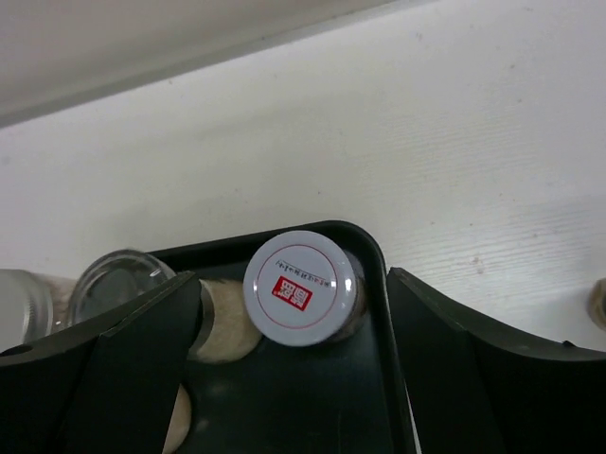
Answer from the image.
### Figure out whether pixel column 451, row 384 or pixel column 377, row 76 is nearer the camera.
It looks like pixel column 451, row 384 is nearer.

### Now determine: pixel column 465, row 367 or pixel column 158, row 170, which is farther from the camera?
It's pixel column 158, row 170.

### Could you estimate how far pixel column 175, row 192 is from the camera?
Looks like 13.7 in.

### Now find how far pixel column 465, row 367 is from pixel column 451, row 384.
Best guess: 0.4 in.

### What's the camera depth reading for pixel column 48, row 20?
Maybe 13.2 in.

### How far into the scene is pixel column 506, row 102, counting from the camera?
Estimated at 11.6 in.

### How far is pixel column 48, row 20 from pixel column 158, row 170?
approx 6.5 in

